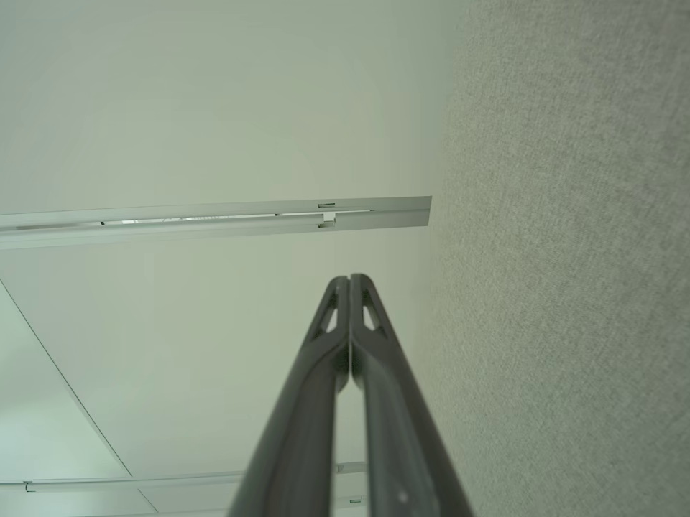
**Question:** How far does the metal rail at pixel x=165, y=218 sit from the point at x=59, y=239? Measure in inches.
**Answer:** They're about 9.1 in apart.

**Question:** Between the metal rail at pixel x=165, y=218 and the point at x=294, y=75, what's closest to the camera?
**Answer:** The point at x=294, y=75, it seems.

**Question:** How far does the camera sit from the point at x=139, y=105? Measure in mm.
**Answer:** Roughly 623 mm from the viewpoint.

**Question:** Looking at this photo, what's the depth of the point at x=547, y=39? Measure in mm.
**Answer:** Somewhere near 186 mm.

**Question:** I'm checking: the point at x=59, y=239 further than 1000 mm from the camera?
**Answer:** No.

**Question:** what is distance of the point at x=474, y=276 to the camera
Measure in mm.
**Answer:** Depth: 283 mm.

